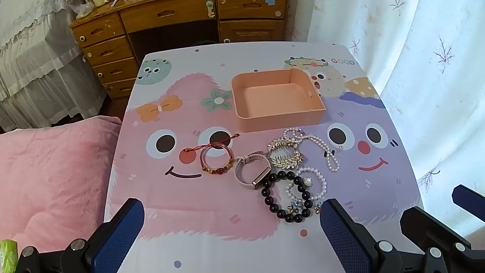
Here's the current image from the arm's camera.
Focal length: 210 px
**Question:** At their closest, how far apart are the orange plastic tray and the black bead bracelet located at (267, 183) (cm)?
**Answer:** 9.3cm

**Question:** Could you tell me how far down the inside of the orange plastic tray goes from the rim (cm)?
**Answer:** 4.4cm

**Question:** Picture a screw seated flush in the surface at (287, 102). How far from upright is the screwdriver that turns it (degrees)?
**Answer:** 1°

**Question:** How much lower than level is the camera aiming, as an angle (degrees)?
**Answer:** 57°

